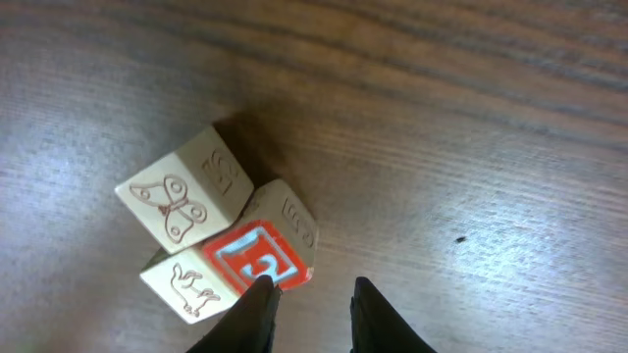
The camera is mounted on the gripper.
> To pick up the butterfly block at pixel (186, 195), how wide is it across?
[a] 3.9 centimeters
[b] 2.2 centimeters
a
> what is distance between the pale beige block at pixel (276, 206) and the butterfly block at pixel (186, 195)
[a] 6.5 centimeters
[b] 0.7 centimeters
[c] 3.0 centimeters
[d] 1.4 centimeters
c
